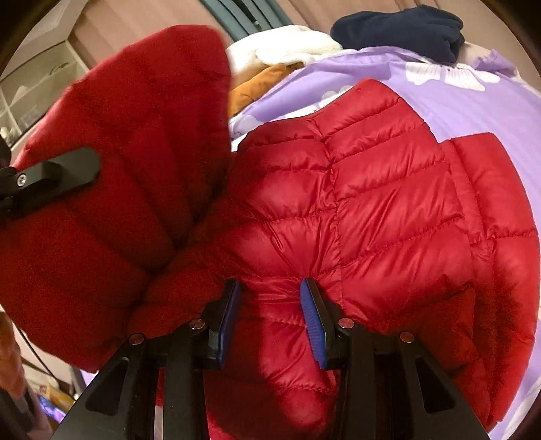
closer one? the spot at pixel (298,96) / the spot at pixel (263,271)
spot at pixel (263,271)

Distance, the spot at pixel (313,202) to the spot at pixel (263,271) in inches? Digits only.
1.9

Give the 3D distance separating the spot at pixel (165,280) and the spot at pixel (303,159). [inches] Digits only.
4.7

